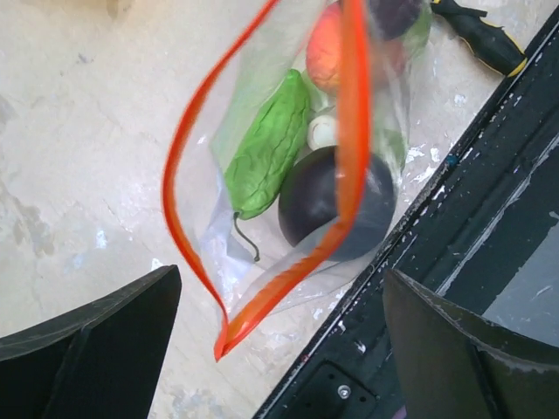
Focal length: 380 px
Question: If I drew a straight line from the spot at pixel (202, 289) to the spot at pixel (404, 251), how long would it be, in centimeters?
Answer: roughly 21.8cm

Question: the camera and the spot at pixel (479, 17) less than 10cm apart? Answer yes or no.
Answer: no

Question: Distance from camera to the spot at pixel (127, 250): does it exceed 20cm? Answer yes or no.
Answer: yes

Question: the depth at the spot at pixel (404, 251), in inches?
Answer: I'd say 14.9in.

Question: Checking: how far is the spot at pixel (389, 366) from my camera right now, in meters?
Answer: It's about 0.386m away.

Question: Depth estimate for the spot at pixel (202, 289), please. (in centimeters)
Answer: The spot at pixel (202, 289) sits about 41.2cm away.

